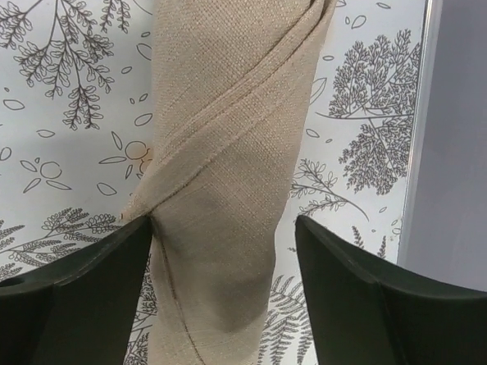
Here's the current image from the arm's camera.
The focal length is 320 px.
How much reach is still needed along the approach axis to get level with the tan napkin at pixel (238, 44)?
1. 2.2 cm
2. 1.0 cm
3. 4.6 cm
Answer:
1
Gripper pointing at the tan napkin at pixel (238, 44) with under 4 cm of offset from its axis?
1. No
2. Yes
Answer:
1
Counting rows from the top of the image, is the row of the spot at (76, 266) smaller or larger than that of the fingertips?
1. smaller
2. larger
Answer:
2
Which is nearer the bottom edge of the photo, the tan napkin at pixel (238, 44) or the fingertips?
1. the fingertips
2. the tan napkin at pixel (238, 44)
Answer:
1
